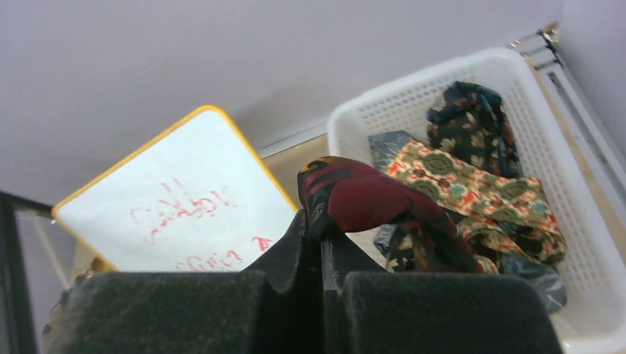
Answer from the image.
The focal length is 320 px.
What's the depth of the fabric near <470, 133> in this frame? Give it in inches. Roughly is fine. about 17 in
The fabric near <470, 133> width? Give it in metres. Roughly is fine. about 0.12 m
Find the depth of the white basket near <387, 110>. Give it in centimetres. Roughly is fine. about 48 cm
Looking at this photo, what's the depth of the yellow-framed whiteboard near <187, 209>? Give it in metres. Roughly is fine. about 0.47 m
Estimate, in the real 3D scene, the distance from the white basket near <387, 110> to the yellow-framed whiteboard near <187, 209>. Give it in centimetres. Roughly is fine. about 33 cm
